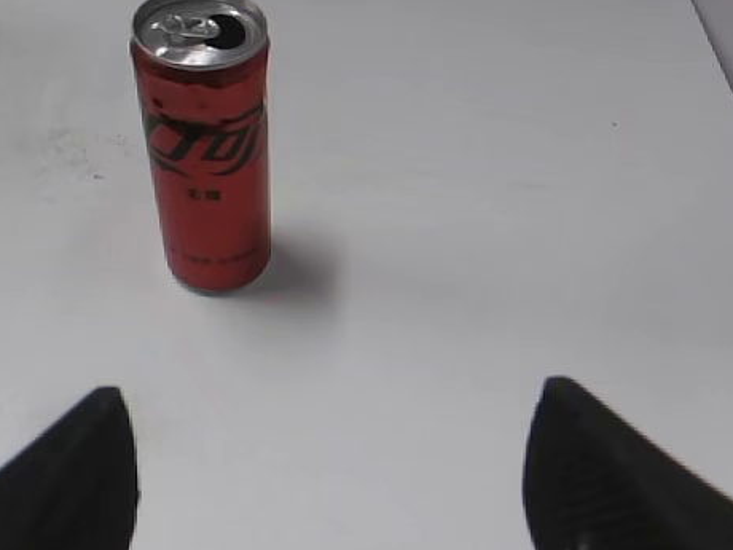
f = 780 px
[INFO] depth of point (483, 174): 522 mm
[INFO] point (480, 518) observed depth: 369 mm
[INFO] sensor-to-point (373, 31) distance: 618 mm
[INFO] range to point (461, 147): 537 mm
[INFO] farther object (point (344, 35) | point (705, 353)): Point (344, 35)
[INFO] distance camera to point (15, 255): 448 mm
